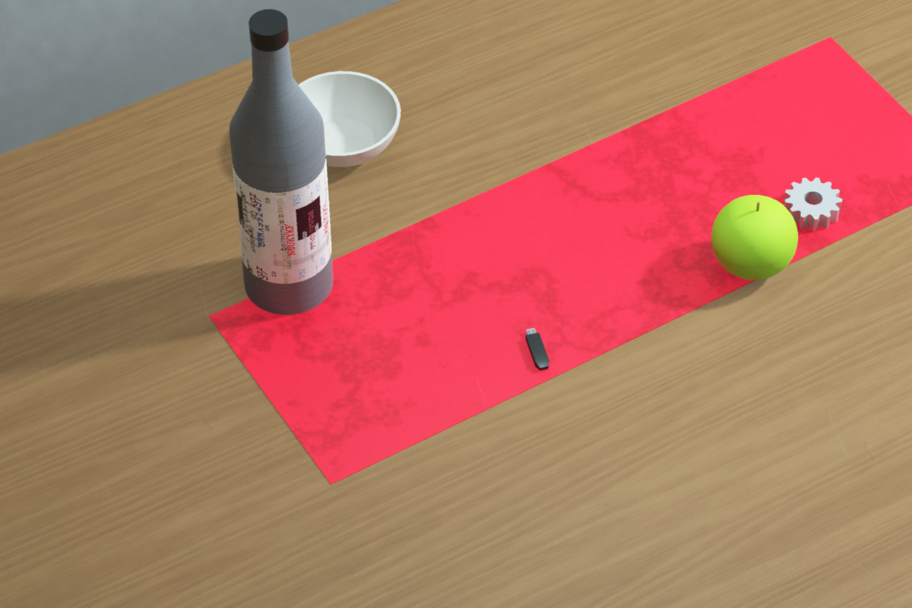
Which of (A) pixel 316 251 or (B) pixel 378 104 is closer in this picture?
(A) pixel 316 251

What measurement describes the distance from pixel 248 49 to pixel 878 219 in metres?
0.708

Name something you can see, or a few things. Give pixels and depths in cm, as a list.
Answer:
- bottle (280, 180): 215.5 cm
- plug (537, 349): 224.4 cm

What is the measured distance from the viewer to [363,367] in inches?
88.21

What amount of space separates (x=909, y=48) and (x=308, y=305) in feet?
2.064

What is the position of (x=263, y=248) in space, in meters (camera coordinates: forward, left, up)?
(2.221, 0.159, 0.045)

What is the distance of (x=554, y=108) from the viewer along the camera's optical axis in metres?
2.441

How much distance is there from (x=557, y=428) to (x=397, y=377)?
0.141 m

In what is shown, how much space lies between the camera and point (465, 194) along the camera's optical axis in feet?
7.778

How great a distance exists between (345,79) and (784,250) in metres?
0.436

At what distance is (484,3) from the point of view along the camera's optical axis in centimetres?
253.3

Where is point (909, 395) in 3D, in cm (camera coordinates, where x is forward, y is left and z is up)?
(221.8, -37.3, -7.5)

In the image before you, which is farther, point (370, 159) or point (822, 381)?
point (370, 159)

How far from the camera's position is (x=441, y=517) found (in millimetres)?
2140

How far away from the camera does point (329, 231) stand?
2249mm

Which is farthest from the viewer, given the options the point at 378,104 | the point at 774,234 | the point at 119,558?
the point at 378,104

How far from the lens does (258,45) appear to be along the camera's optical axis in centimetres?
207.7

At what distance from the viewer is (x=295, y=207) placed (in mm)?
2183
